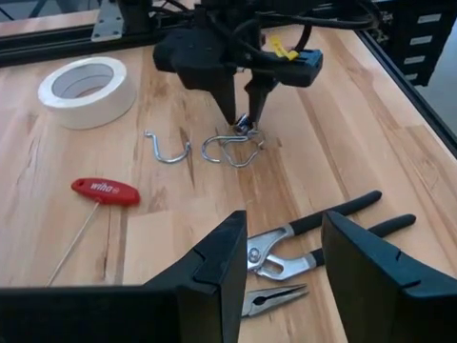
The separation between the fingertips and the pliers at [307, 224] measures 18.6 cm.
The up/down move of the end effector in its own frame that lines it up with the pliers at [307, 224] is 8.8 cm down.
